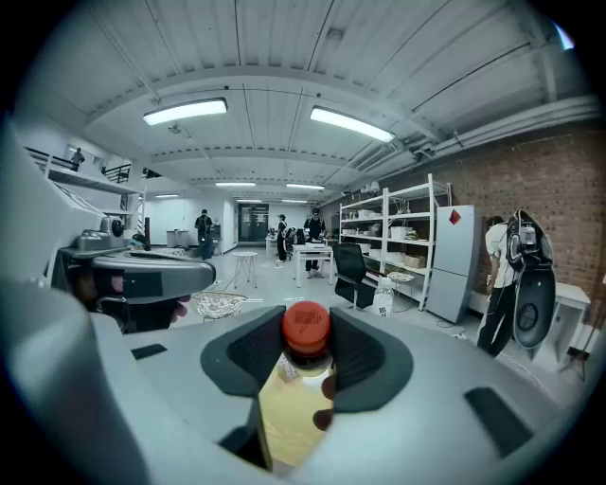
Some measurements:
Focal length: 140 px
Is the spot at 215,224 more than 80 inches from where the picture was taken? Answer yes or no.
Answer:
yes
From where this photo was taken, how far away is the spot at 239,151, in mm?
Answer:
2677 millimeters
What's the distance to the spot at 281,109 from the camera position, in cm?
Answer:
164.9 centimeters
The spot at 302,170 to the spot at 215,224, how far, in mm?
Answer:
3851 millimeters
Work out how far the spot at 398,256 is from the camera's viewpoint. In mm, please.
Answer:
2279 millimeters
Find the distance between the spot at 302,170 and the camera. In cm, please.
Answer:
398.7 centimeters
